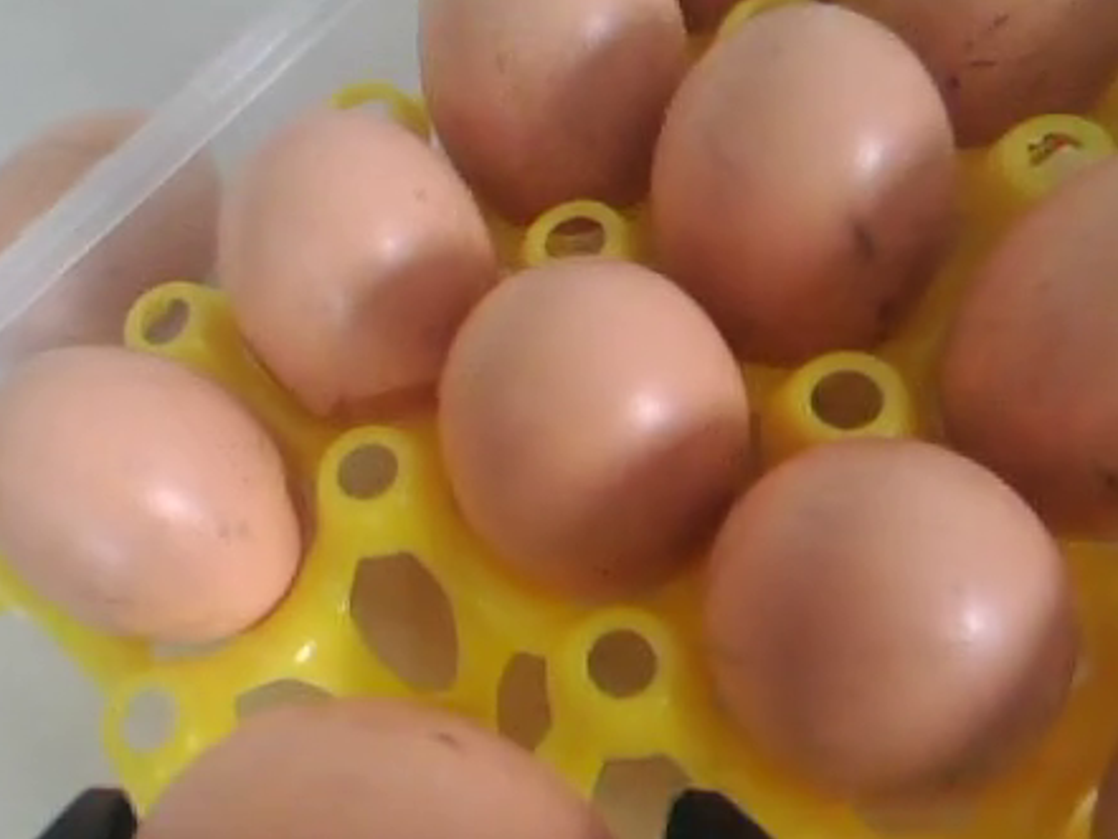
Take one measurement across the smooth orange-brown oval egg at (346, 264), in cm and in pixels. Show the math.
Real span ≈ 4.0 cm
Edge pixels: (284, 380), (416, 137)
Span in pixels = √((416 - 284)² + (380 - 137)²) = 277 px
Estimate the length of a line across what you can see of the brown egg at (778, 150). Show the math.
Real span ≈ 4.4 cm
Edge pixels: (701, 64), (914, 302)
Span in pixels = √((914 - 701)² + (302 - 64)²) = 319 px
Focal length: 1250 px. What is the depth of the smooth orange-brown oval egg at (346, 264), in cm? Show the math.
Depth = focal length · real span / span in pixels = 1250 · 4.0 / 277 = 18.1 cm
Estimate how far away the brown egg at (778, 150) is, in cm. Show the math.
Depth = focal length · real span / span in pixels = 1250 · 4.4 / 319 = 17.2 cm
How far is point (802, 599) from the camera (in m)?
0.14
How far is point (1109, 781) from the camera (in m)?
0.14
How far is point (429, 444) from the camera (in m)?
0.18
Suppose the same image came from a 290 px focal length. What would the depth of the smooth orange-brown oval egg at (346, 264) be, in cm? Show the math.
Depth = focal length · real span / span in pixels = 290 · 4.0 / 277 = 4.2 cm
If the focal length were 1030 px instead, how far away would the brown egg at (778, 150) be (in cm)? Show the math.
Depth = focal length · real span / span in pixels = 1030 · 4.4 / 319 = 14.2 cm
